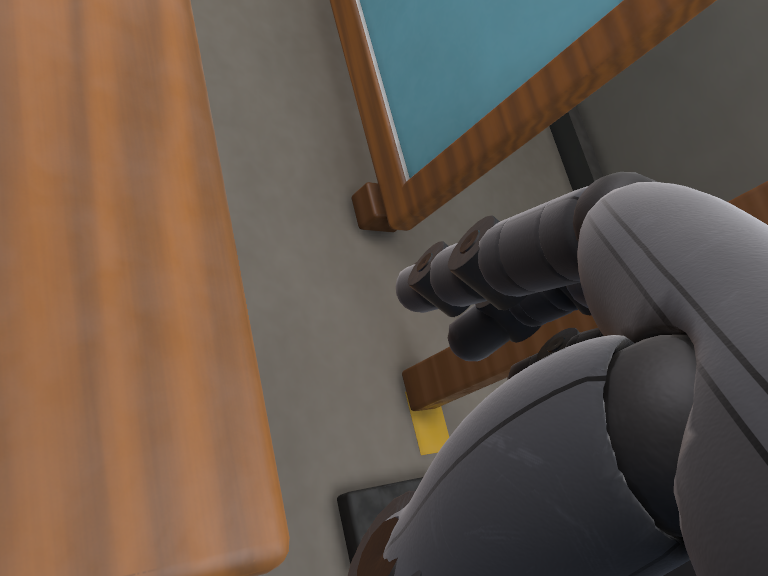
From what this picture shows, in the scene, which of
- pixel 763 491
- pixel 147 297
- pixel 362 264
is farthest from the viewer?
pixel 362 264

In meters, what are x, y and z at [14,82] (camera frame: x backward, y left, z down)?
(-0.515, 0.270, -0.150)

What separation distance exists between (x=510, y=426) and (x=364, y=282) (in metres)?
1.63

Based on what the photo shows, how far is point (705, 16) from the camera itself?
7.157ft

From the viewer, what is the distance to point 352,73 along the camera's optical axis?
6.053ft

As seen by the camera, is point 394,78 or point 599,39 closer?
point 599,39

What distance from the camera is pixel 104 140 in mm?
540

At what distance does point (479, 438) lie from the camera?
3.68 inches

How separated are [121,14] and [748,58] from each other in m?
2.02

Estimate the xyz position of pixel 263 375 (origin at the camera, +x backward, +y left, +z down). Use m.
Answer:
(-1.446, 0.247, 0.179)

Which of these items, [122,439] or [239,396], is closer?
[122,439]

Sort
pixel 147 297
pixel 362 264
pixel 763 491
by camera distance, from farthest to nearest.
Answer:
pixel 362 264 → pixel 147 297 → pixel 763 491

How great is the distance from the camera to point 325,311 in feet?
5.27

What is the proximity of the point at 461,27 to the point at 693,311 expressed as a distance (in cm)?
158.5

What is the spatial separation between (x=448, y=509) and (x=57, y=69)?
1.812 ft

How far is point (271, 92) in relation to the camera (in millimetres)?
1789

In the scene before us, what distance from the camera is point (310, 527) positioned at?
137.2cm

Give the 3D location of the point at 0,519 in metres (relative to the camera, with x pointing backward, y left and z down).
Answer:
(-0.401, 0.218, 0.132)

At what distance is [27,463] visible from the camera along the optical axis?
1.381 ft

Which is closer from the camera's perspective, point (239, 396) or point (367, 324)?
point (239, 396)

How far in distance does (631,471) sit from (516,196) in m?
2.23

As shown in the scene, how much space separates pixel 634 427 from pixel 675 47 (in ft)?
8.15

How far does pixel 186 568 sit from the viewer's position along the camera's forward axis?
0.45m
